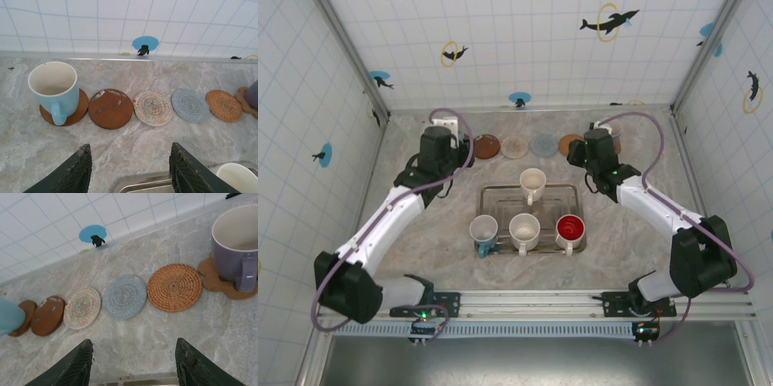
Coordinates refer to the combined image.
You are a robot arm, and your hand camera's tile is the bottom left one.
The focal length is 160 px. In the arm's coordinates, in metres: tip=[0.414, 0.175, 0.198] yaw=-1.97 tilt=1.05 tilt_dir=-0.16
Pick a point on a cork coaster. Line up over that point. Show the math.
Cork coaster: at (213, 275)
Where the gripper would land: (180, 370)
Offset right in the image: about 0.083 m
Offset up in the image: about 0.152 m
Image right, in the arm's axes = (cos(yaw), sin(yaw)) = (cos(-1.97), sin(-1.97)) = (-0.389, -0.921)
Image up, in the arm's axes = (-sin(yaw), cos(yaw)) = (0.921, -0.389)
Move = offset right * image right + offset up * image up = 0.083 * (-0.389, -0.921) + 0.152 * (0.921, -0.389) = (0.108, -0.136) m
Target = tip + move = (0.414, 0.175) + (0.108, -0.136) = (0.522, 0.039) m
Length of the move = sqrt(0.108^2 + (-0.136)^2) = 0.174 m
Lined up already (within 0.02 m)? 0.174 >= 0.02, so no
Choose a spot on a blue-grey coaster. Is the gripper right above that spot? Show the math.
Blue-grey coaster: at (125, 296)
Where the gripper would land: (180, 370)
Offset right in the image: about -0.092 m
Offset up in the image: about 0.146 m
Image right, in the arm's axes = (cos(yaw), sin(yaw)) = (cos(-1.97), sin(-1.97)) = (-0.389, -0.921)
Image up, in the arm's axes = (-sin(yaw), cos(yaw)) = (0.921, -0.389)
Move = offset right * image right + offset up * image up = -0.092 * (-0.389, -0.921) + 0.146 * (0.921, -0.389) = (0.170, 0.028) m
Target = tip + move = (0.414, 0.175) + (0.170, 0.028) = (0.584, 0.203) m
Length of the move = sqrt(0.170^2 + 0.028^2) = 0.172 m
Lined up (within 0.02 m)? 0.172 >= 0.02, so no
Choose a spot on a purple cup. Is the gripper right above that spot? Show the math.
Purple cup: at (235, 245)
Where the gripper would land: (180, 370)
Offset right in the image: about 0.133 m
Offset up in the image: about 0.199 m
Image right, in the arm's axes = (cos(yaw), sin(yaw)) = (cos(-1.97), sin(-1.97)) = (-0.389, -0.921)
Image up, in the arm's axes = (-sin(yaw), cos(yaw)) = (0.921, -0.389)
Move = offset right * image right + offset up * image up = 0.133 * (-0.389, -0.921) + 0.199 * (0.921, -0.389) = (0.132, -0.200) m
Target = tip + move = (0.414, 0.175) + (0.132, -0.200) = (0.546, -0.025) m
Length of the move = sqrt(0.132^2 + (-0.200)^2) = 0.240 m
Lined up (within 0.02 m)? 0.240 >= 0.02, so no
